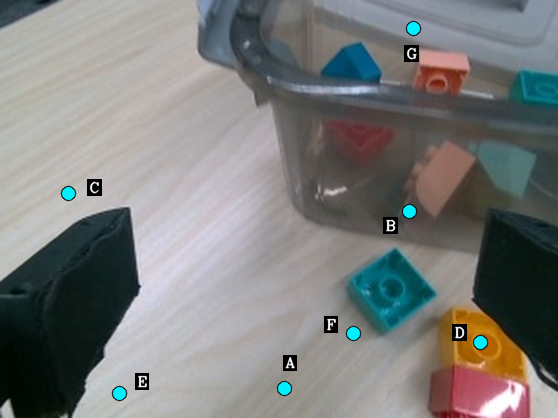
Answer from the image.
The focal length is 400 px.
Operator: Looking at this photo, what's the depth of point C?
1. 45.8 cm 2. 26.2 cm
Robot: 2.
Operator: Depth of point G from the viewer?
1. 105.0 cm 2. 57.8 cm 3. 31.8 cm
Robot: 3.
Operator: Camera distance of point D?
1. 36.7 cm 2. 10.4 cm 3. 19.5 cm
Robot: 3.
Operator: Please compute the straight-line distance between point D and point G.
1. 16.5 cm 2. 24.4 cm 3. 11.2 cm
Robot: 2.
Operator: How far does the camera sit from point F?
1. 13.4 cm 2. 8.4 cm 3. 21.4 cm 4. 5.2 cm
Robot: 3.
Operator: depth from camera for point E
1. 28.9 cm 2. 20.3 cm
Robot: 2.
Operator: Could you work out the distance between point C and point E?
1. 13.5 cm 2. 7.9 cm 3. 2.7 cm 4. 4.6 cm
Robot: 1.
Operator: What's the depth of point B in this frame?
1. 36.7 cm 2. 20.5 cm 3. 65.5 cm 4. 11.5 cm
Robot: 2.
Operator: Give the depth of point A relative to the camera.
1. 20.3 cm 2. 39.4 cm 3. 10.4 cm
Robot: 1.
